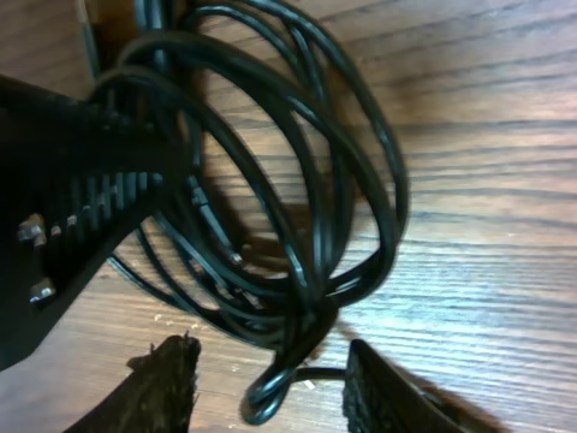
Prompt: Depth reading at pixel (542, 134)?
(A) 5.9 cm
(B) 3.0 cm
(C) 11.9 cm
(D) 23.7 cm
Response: (C)

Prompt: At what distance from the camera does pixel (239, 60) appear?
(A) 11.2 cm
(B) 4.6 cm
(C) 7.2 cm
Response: (A)

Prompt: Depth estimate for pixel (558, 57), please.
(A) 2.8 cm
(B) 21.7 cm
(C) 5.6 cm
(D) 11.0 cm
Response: (D)

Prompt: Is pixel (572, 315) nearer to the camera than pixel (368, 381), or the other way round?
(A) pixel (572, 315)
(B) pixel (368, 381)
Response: (B)

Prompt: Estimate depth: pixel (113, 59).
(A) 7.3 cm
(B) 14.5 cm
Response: (B)

